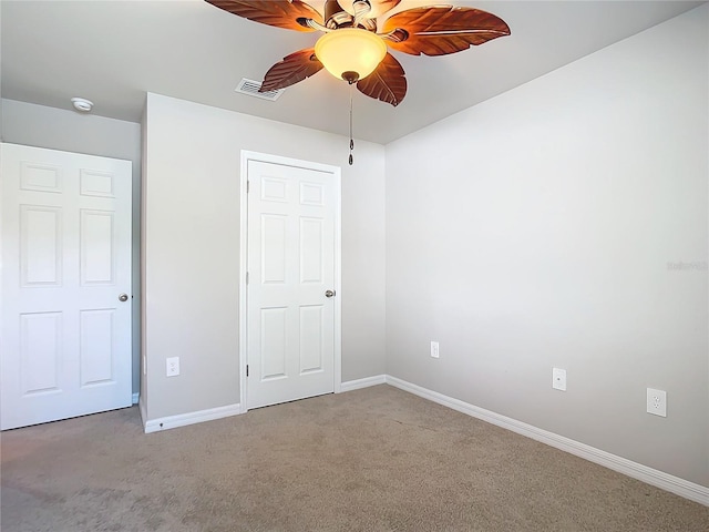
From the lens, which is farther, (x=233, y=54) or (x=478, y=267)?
(x=478, y=267)

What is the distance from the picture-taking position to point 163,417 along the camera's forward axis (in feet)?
8.70

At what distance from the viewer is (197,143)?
283 cm

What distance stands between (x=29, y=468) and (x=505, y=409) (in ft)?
9.67

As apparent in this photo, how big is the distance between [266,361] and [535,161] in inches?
99.5

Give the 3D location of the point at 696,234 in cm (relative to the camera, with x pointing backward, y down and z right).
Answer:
(-183, -15, 166)

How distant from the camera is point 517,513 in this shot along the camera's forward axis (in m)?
1.73

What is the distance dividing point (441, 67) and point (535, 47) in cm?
52

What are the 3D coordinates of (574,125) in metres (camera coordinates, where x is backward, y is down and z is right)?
(-2.29, -0.86, 1.34)

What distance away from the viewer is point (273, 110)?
2.95 meters

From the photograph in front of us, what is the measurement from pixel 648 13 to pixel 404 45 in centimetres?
128

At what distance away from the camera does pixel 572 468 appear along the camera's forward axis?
6.91 ft

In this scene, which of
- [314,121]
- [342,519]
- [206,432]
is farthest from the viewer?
[314,121]

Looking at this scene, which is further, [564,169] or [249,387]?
[249,387]

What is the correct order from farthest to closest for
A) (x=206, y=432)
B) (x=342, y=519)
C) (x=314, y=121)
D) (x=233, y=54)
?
(x=314, y=121)
(x=206, y=432)
(x=233, y=54)
(x=342, y=519)

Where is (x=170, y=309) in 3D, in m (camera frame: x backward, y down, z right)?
(-2.71, 0.32, -1.33)

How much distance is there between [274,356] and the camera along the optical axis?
10.4ft

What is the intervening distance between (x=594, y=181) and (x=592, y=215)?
0.66 feet

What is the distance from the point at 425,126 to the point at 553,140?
118 cm

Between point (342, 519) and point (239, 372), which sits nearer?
point (342, 519)

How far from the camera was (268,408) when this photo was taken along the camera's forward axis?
3.06m

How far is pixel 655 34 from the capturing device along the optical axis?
1953 mm

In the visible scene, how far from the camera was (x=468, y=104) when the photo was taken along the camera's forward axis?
9.39 feet
